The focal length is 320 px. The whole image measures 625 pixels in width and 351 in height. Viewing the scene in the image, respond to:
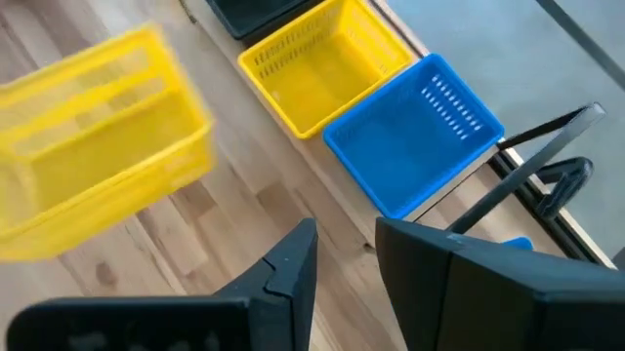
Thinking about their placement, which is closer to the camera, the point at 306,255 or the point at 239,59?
the point at 306,255

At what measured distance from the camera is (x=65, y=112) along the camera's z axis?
0.376 meters

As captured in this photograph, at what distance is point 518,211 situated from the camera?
16.64 inches

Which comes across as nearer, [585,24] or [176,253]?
[176,253]

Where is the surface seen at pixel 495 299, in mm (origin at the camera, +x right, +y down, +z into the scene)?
(27, 19, 48)

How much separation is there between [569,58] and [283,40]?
179.8cm

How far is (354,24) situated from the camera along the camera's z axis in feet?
1.266

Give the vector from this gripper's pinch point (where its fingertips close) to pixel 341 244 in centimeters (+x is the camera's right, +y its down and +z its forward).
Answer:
(1.9, 6.7, 29.2)

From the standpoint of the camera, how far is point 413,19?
153.7 cm

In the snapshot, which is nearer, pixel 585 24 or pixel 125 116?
pixel 125 116

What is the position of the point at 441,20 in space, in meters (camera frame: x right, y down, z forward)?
(0.612, -0.770, 1.546)

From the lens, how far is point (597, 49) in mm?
1558

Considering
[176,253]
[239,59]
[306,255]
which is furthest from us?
[176,253]

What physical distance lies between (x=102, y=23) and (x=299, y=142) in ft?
1.080

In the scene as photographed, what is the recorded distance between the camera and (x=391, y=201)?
0.383 metres

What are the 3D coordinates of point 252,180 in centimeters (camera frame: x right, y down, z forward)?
(-8.5, 0.5, 41.0)

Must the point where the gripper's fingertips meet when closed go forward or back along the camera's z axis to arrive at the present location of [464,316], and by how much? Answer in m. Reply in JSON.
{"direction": "back", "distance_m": 0.054}

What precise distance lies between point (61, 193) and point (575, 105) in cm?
192.6

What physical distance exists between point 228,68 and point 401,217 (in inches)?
12.30

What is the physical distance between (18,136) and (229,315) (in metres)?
0.477

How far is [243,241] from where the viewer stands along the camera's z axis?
0.394 meters

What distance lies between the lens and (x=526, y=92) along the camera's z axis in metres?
1.488

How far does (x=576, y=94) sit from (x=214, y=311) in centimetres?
197.1

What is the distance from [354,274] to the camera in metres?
0.394

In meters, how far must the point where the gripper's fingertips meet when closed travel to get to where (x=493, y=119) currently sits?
0.279

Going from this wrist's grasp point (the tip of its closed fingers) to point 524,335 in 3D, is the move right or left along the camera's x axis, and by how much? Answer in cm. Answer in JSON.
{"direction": "right", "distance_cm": 1.7}

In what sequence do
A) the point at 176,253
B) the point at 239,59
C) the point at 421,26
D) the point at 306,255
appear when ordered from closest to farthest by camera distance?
the point at 306,255, the point at 239,59, the point at 176,253, the point at 421,26
